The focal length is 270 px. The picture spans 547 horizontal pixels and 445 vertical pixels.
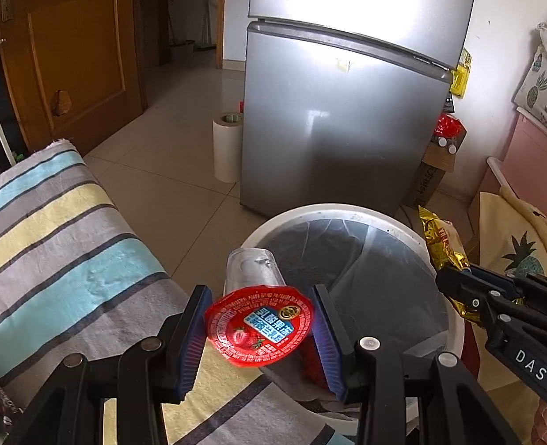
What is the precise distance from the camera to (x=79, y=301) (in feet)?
0.502

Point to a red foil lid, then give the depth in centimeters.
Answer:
(260, 323), 10.1 centimeters

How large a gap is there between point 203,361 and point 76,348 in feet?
0.292

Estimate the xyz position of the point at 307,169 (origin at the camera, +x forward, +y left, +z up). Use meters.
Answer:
(0.724, -0.093, 0.144)

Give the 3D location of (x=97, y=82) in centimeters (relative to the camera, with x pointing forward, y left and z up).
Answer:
(100.7, 86.4, 69.4)

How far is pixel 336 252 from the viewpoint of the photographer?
34.7 cm

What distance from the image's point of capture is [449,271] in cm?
15.0

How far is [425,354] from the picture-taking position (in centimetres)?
23.4

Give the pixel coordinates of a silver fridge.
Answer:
[353,89]

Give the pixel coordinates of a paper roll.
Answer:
(227,148)

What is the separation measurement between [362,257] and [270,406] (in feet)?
0.790

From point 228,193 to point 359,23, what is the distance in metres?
0.745

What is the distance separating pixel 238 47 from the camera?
2.057 meters

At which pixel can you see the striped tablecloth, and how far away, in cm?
[44, 248], 17.7 cm

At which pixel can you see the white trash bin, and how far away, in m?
(456, 323), 0.214 m

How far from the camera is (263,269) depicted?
14.0cm

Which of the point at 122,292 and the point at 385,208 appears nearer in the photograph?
the point at 122,292

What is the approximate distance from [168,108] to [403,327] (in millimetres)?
1707

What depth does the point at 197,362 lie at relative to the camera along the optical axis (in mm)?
84

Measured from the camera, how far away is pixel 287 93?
0.593 meters

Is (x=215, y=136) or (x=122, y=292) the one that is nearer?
(x=122, y=292)

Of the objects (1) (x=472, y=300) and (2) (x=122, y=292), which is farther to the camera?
(2) (x=122, y=292)
